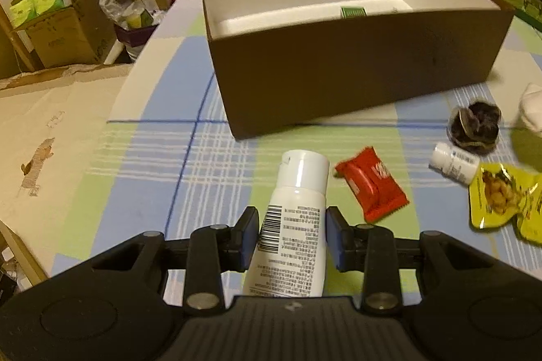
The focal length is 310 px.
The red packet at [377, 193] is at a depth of 243 millimeters.
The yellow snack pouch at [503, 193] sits 237 millimeters from the camera.
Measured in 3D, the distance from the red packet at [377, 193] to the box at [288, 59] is 131 millimeters.
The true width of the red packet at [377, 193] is 35 millimeters.
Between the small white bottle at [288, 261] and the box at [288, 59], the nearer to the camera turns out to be the small white bottle.
